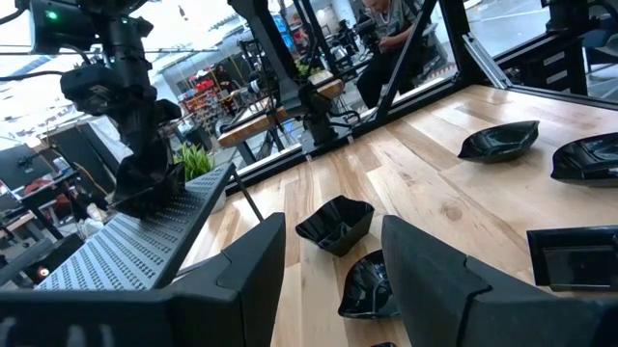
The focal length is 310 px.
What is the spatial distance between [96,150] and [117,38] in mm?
3129

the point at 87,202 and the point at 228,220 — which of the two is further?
the point at 87,202

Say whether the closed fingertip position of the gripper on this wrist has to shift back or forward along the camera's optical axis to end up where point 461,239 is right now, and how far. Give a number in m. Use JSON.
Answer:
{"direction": "forward", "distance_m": 0.207}

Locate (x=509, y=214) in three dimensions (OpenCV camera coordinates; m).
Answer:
(0.202, 0.039, 0.316)

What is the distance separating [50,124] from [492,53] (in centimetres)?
398.8

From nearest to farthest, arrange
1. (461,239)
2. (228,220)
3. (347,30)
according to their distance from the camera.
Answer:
(461,239) < (228,220) < (347,30)

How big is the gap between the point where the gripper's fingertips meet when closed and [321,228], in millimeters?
324

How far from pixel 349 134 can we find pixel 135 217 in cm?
47.0

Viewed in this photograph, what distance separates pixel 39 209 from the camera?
110.18 inches

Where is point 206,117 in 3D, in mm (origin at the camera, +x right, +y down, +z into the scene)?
(-1290, -727, 3832)

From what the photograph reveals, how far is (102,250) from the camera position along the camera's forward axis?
15.42 inches

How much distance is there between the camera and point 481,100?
1.966ft

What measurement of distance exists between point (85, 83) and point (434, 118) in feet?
1.895

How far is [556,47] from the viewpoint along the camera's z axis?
0.572 m

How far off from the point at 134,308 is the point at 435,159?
0.492 metres

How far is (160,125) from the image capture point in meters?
0.467

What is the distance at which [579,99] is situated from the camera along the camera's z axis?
1.547 ft

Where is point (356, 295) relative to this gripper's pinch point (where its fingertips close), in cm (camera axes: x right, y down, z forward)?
(3.4, 9.5, 18.9)

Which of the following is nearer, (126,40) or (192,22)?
(126,40)

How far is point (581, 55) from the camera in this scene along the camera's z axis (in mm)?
528

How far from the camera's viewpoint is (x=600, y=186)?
0.297 m

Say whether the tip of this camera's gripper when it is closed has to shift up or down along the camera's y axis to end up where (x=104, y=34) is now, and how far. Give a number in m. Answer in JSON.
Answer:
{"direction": "up", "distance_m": 0.218}

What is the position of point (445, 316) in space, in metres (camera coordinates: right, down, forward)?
(0.029, 0.031, 0.068)

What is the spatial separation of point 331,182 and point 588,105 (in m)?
0.390

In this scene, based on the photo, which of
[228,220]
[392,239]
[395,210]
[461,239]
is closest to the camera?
[392,239]

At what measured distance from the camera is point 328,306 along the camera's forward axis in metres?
0.316

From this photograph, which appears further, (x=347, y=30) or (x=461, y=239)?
(x=347, y=30)
